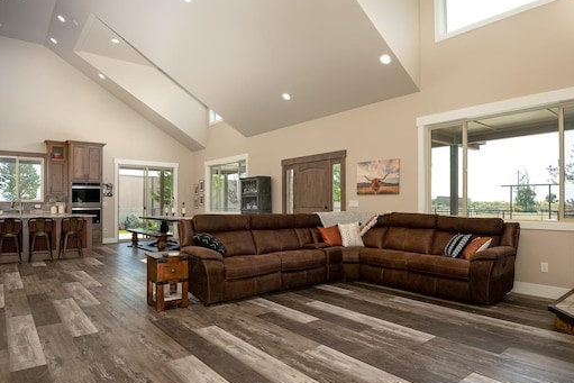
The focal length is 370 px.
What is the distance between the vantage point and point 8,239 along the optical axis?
6.77 meters

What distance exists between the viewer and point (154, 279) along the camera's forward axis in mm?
3810

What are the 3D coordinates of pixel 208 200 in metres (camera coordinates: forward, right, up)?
(11.18, -2.40, -0.28)

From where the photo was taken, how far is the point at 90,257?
7.26 meters

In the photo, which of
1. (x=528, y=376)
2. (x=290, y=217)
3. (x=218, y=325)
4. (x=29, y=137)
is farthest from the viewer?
(x=29, y=137)

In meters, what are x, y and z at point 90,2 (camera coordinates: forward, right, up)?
(6.82, -3.62, 3.48)

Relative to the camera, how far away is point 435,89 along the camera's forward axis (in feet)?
17.9

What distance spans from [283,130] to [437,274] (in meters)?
5.01

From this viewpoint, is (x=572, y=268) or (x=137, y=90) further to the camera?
(x=137, y=90)

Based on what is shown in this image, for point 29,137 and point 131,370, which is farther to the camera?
point 29,137

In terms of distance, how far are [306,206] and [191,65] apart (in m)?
3.63

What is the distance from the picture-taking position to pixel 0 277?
536cm

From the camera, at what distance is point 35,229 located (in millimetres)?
6826

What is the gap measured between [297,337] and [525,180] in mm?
3824

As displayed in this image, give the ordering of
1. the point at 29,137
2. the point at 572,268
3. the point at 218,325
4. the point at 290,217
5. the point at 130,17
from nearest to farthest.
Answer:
the point at 218,325
the point at 572,268
the point at 290,217
the point at 130,17
the point at 29,137

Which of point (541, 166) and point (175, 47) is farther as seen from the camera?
point (175, 47)

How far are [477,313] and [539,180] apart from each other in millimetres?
2165

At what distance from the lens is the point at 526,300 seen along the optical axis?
421 cm

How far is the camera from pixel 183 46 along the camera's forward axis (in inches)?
267

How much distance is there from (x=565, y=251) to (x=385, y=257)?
2025mm

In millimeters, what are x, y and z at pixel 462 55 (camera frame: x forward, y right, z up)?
(5150, 2448, 1897)

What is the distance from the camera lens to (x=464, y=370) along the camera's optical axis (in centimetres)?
244

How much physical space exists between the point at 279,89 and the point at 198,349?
5.36m
